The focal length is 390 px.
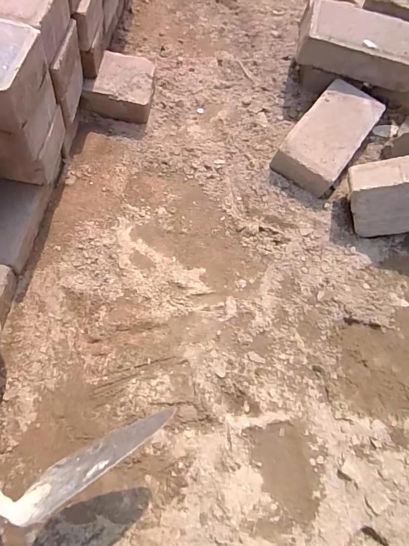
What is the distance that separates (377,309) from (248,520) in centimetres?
34.1

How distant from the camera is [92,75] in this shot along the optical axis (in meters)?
0.593

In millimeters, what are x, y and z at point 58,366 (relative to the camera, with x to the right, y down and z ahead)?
(-197, 118, 503)

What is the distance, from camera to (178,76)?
0.719m

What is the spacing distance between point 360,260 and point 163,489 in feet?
1.434

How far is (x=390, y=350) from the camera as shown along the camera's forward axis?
604 mm

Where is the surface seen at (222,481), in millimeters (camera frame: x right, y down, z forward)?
(14, 241, 485)

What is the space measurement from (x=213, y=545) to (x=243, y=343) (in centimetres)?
23.6

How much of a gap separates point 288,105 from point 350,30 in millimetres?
147

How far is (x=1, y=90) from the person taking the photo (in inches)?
13.76

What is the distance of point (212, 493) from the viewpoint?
0.485m

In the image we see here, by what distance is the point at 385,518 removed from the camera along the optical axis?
0.508 m

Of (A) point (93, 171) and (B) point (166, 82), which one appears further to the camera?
(B) point (166, 82)

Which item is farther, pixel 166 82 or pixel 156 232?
pixel 166 82

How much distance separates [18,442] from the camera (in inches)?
18.14

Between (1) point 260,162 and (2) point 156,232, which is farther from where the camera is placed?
(1) point 260,162

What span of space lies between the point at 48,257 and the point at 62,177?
0.140 m

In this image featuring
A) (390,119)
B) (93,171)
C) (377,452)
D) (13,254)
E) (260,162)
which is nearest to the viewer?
(13,254)

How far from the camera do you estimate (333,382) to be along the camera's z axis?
1.861 ft

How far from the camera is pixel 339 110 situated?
68.0cm

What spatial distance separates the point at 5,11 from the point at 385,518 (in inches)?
28.68

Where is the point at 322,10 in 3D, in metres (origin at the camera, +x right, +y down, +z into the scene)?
(0.202, -0.469, 0.685)

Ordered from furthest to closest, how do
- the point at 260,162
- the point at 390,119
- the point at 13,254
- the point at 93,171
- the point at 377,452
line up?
the point at 390,119 > the point at 260,162 > the point at 93,171 > the point at 377,452 > the point at 13,254
